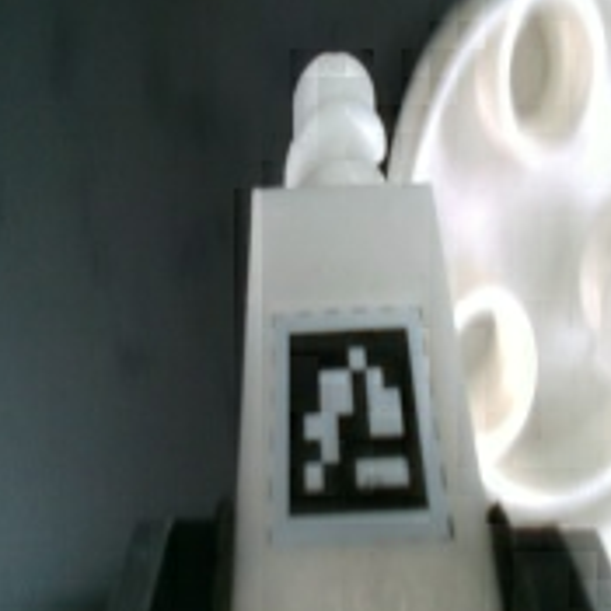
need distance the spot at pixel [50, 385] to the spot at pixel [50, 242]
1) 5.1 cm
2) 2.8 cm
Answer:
2) 2.8 cm
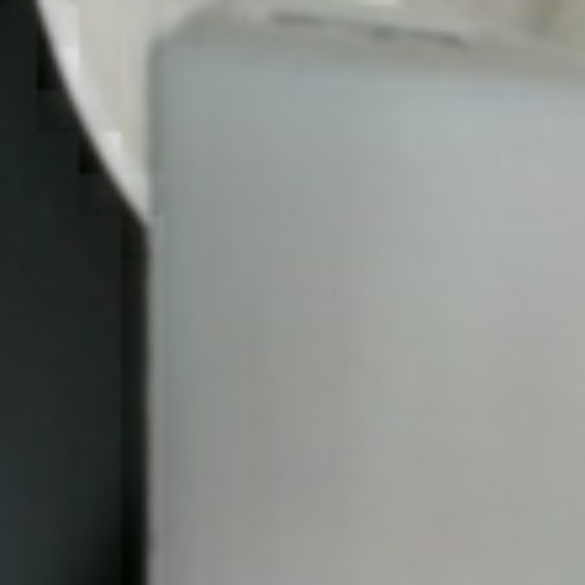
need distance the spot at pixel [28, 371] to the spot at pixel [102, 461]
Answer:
1.8 cm.
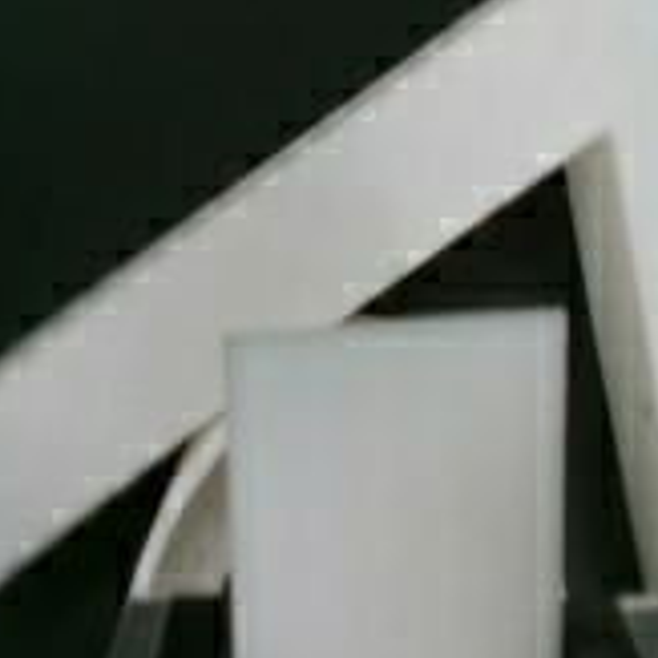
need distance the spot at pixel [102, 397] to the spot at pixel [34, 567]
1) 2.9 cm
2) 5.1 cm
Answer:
2) 5.1 cm
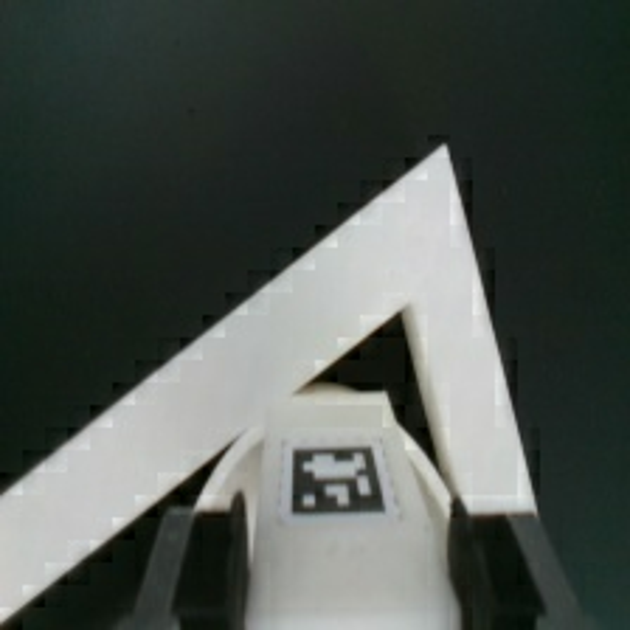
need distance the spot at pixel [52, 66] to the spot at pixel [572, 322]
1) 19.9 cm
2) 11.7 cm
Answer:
1) 19.9 cm
